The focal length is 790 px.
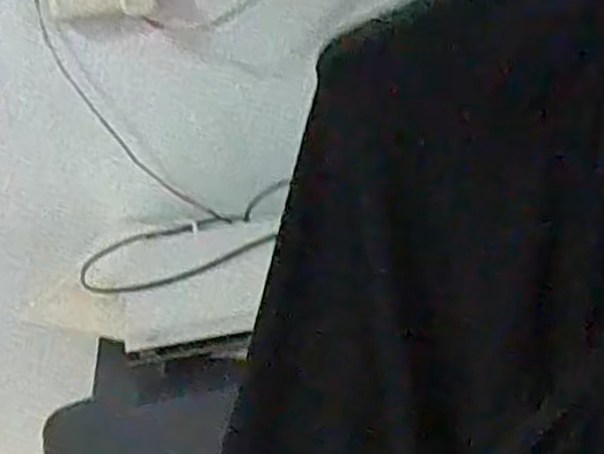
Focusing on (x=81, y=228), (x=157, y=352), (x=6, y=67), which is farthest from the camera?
(x=81, y=228)

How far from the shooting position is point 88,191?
1041 millimetres

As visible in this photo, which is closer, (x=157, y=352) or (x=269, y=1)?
(x=157, y=352)

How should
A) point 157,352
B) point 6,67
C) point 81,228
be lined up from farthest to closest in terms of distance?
point 81,228 → point 6,67 → point 157,352

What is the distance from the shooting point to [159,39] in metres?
0.949

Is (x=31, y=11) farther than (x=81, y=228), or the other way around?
(x=81, y=228)

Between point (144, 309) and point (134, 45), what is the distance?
1.051ft

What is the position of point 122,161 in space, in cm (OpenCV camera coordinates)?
(-24.0, -8.7, 105.6)

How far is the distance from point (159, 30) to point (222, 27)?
0.075 metres

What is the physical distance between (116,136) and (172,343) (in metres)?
0.338

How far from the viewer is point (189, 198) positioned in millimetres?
1077

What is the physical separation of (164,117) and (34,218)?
21.0 cm

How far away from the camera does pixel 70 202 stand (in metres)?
1.024

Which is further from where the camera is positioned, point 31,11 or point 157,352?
point 31,11

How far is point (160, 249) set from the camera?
1.004 m

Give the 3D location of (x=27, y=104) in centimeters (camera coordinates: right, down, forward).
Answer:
(-32.8, -14.5, 94.7)

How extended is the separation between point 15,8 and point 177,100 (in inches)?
8.30

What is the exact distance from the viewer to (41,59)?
0.943 metres

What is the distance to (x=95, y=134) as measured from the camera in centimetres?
102.5

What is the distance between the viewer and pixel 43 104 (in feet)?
3.158

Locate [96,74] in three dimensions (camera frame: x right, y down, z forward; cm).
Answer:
(-24.9, -18.4, 96.9)

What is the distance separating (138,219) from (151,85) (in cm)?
19.8

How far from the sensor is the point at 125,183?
106.8cm
